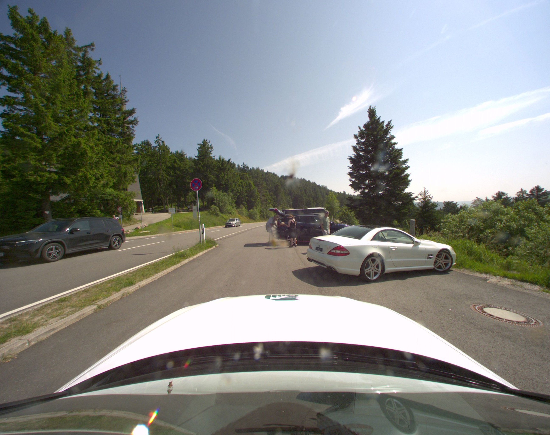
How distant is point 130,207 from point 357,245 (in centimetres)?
3278

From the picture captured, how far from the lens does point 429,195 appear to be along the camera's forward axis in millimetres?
26304

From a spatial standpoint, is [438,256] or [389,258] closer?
[389,258]

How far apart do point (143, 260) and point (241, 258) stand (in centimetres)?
352

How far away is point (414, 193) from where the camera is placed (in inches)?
681

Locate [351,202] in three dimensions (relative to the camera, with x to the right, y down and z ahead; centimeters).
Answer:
(691, -134, 1969)

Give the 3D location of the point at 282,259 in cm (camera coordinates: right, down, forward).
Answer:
(13, 151, 741)

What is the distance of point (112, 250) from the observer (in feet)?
33.5

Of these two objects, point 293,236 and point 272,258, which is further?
point 293,236

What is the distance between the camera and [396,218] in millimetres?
16898

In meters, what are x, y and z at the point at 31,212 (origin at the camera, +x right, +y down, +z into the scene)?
(-19.69, -0.30, 16.39)

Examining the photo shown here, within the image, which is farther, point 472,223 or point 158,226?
point 158,226

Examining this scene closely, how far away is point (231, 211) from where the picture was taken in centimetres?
5692

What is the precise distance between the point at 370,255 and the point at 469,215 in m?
20.3

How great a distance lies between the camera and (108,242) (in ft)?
33.4

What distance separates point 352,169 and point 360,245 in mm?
17100

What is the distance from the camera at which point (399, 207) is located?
17.1m

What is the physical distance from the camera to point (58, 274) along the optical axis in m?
5.77

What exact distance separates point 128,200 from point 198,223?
9937 millimetres

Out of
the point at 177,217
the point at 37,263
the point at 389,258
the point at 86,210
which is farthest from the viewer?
the point at 177,217

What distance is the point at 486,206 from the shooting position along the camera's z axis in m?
18.4

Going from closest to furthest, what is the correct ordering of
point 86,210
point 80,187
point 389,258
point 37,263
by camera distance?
1. point 389,258
2. point 37,263
3. point 80,187
4. point 86,210

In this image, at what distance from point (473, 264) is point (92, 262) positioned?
1245 cm
